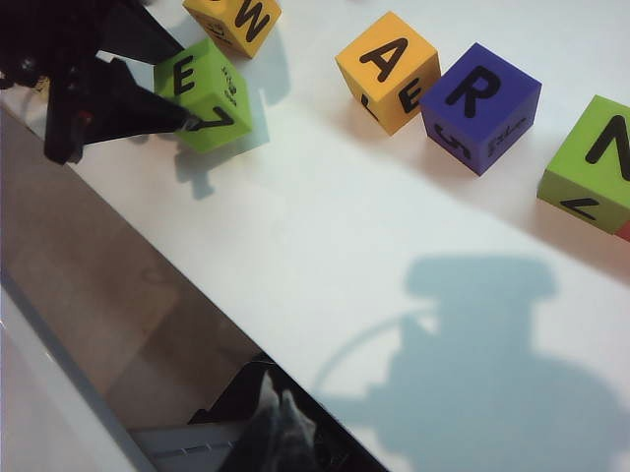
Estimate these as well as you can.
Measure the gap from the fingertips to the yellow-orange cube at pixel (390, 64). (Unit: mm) 257 mm
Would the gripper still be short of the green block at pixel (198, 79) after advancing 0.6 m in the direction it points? no
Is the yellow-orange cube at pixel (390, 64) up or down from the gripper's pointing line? up
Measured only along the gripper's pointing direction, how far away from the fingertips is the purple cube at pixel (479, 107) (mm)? 210 mm
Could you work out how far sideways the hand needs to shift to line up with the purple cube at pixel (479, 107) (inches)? 3.9 in to the right
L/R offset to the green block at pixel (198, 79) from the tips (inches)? 3.2 in to the left
